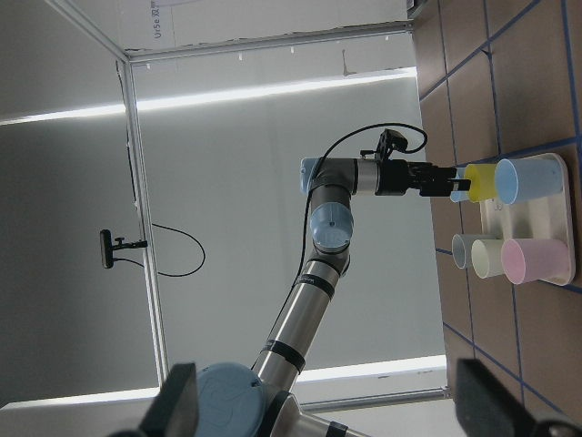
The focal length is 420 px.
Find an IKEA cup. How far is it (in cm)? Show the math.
Location: (530, 259)
Edge pixels: (535, 238), (535, 279)
Apparent span = 279 − 238 = 41 px
True span ≈ 6.6 cm
Depth = focal length × true span ÷ apparent span = 420 × 6.6 ÷ 41 = 67.6 cm
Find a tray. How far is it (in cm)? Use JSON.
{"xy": [544, 218], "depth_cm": 74.3}
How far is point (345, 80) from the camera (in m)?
2.180
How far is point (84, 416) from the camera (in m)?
2.360
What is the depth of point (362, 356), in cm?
236.6
